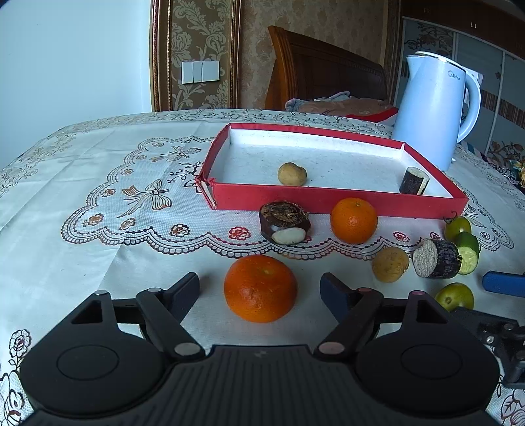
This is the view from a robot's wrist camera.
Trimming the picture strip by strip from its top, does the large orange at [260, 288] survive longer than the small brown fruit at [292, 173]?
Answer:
Yes.
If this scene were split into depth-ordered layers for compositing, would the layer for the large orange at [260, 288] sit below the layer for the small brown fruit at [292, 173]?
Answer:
No.
